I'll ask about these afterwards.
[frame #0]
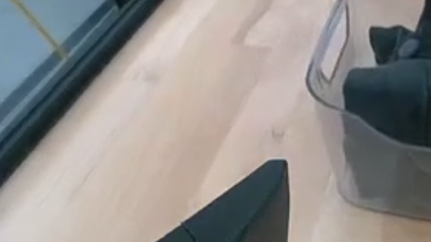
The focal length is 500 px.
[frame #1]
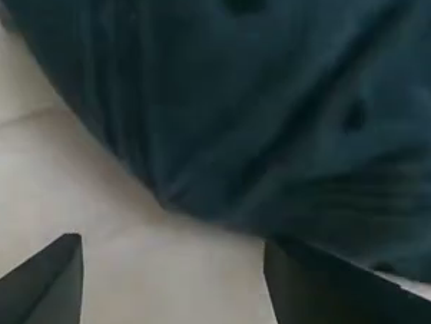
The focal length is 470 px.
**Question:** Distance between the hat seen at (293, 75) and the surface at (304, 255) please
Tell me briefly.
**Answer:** About 5.1 centimetres apart.

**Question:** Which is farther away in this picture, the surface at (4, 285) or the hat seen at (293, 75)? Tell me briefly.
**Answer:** I'd go with the hat seen at (293, 75).

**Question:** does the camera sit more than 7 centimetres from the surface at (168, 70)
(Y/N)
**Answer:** Y

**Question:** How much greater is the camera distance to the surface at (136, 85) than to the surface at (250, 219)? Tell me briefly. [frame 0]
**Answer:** The surface at (136, 85) is 42.3 centimetres farther back.

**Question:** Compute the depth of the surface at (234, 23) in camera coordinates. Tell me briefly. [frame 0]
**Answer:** Roughly 53.8 centimetres from the viewpoint.

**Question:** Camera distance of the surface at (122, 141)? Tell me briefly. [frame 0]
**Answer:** 45.2 centimetres from the camera.

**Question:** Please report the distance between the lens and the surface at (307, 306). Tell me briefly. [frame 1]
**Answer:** It's 8.9 centimetres away.

